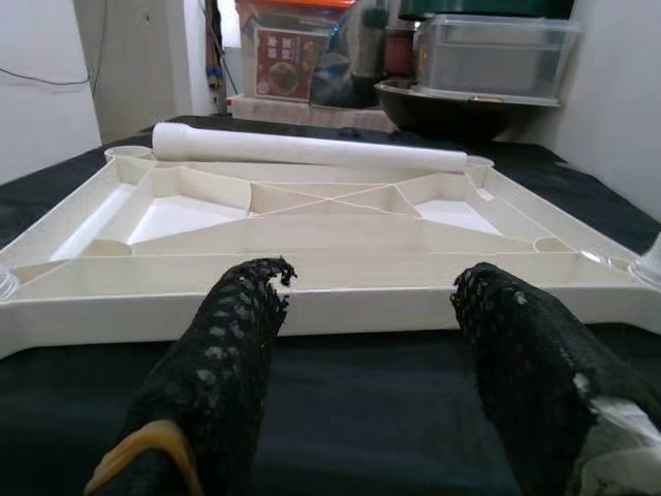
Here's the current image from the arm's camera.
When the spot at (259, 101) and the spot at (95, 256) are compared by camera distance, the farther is the spot at (259, 101).
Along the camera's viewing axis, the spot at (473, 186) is 46.9 centimeters out.
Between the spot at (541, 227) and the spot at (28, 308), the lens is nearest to the spot at (28, 308).
